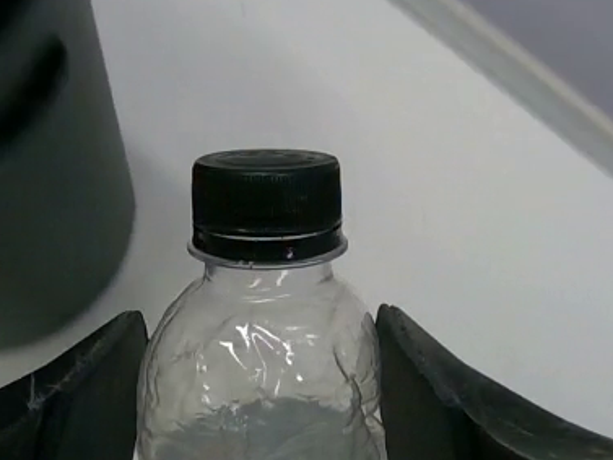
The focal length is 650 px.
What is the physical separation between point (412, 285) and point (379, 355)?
27.4 centimetres

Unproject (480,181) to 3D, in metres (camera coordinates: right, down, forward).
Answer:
(0.115, -0.032, 0.432)

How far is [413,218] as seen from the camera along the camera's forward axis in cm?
41.7

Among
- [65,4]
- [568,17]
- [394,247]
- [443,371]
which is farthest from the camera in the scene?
[568,17]

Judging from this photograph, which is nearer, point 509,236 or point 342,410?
point 342,410

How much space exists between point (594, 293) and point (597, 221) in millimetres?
50

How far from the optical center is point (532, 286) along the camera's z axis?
0.412m

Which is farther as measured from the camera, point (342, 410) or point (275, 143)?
point (275, 143)

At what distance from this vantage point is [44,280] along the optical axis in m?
0.291

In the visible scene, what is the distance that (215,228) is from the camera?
116 millimetres

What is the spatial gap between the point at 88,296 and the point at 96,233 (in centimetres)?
6.4

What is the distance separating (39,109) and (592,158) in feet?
1.241

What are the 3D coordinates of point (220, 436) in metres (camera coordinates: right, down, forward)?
(-0.015, 0.036, 0.112)

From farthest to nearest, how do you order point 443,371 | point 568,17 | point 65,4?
1. point 568,17
2. point 65,4
3. point 443,371

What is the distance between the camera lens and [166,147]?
1.345 feet

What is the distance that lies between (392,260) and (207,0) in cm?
22.2

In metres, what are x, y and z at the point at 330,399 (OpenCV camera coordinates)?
(0.004, 0.030, 0.114)

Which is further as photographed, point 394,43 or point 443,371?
point 394,43

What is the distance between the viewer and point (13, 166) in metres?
0.203

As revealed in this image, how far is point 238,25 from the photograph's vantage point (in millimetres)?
446

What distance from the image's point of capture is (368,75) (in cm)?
44.6

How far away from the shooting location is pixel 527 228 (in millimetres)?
425

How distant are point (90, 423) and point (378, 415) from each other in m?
0.054
